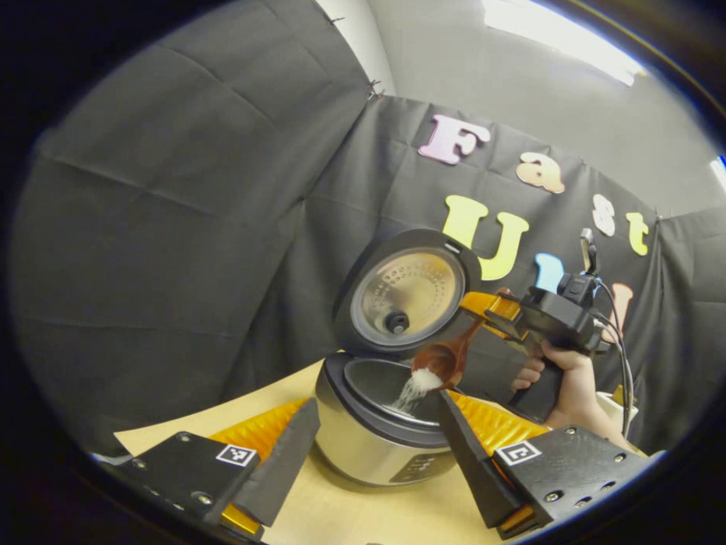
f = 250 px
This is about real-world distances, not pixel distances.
The estimated distance from the spot at (293, 388) to the spot at (538, 266) is 997 mm.
Relative to the camera, the spot at (384, 285) sits at a depth of 401 mm.
From the viewpoint of this photo, the spot at (538, 266) is 833 mm away.
Seen from the camera, the spot at (303, 257) lies at a depth of 905 mm.
